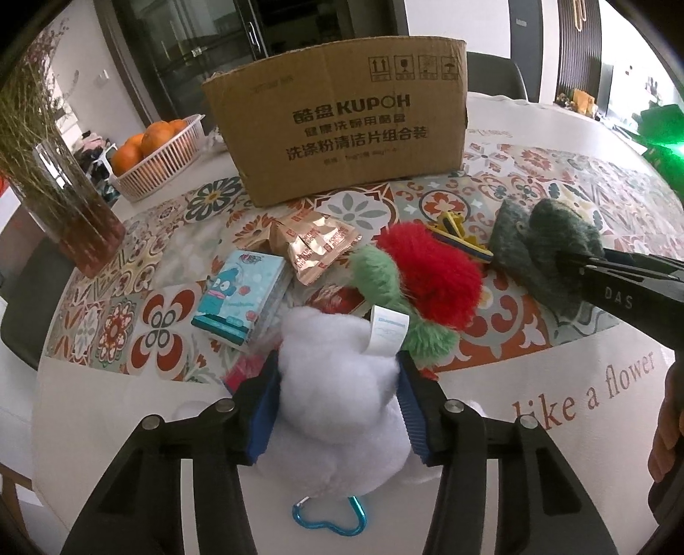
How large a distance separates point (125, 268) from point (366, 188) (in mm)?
342

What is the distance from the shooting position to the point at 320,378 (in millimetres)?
91

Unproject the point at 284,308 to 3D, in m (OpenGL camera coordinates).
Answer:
(-0.042, -0.013, -0.197)

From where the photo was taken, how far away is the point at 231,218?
0.910 feet

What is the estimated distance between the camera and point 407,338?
12.6 cm

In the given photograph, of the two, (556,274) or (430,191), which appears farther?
(430,191)

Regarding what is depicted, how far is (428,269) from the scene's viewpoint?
131mm

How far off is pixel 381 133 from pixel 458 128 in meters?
0.081

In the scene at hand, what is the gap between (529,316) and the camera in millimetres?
155

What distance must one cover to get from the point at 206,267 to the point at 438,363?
22.5 cm

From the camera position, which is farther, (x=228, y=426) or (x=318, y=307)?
(x=318, y=307)

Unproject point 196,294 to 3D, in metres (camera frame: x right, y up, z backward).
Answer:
(-0.136, -0.004, -0.224)

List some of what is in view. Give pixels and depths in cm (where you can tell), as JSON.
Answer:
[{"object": "brown cardboard box", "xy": [342, 132], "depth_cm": 20.6}, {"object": "blue tissue pack", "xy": [240, 299], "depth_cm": 17.3}, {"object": "blue heart carabiner", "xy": [329, 519]}, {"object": "white plush toy", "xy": [338, 376], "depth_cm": 9.1}, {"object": "glass vase", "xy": [69, 205]}]

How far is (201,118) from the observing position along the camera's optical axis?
1.366ft

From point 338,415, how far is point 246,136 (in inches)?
8.91

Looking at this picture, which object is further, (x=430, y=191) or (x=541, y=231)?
(x=430, y=191)

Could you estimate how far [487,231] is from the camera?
0.665 feet

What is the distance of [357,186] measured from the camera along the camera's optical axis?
265 millimetres
